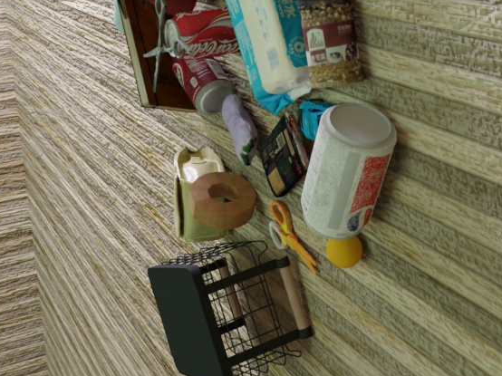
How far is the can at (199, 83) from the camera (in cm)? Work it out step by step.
Edge pixels: (179, 58), (214, 114)
Actual span ≈ 9.7 cm
Apparent span = √((214 - 179)² + (114 - 58)²) = 66 px
Focal length ≈ 830 px
Distance = focal length × actual span / apparent span = 830 × 9.7 / 66 = 122.0 cm
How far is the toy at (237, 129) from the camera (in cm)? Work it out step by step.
Edge pixels: (226, 96), (250, 162)
Actual span ≈ 9.9 cm
Apparent span = √((250 - 226)² + (162 - 96)²) = 70 px
Distance = focal length × actual span / apparent span = 830 × 9.9 / 70 = 117.4 cm
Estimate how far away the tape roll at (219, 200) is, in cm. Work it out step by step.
Edge pixels: (190, 198), (257, 198)
Actual span ≈ 9.5 cm
Apparent span = 257 - 190 = 67 px
Distance = focal length × actual span / apparent span = 830 × 9.5 / 67 = 117.7 cm
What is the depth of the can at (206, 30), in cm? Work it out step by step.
Edge pixels: (164, 33), (235, 34)
Actual span ≈ 9.6 cm
Apparent span = √((235 - 164)² + (34 - 33)²) = 71 px
Distance = focal length × actual span / apparent span = 830 × 9.6 / 71 = 112.2 cm
